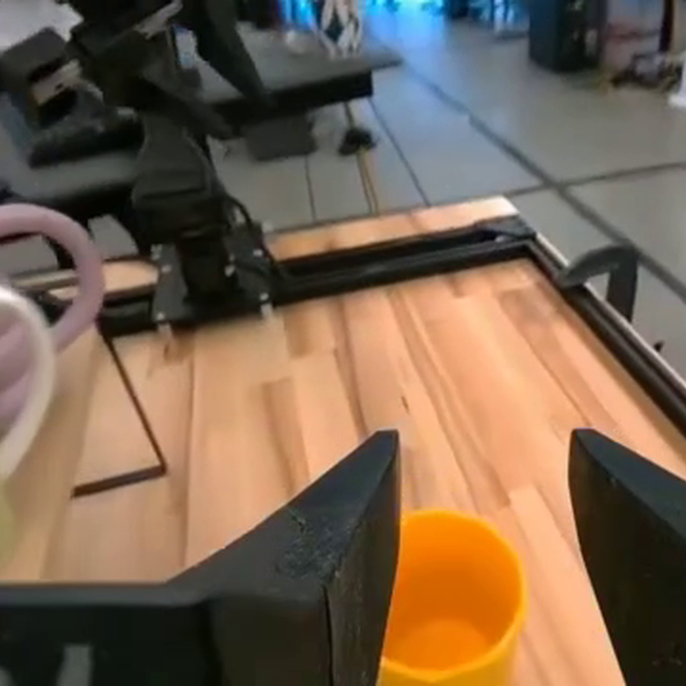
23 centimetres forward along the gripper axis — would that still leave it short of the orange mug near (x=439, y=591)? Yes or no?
No
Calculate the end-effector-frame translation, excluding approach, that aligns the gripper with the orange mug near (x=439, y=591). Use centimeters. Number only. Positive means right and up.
[-0.8, -19.4]
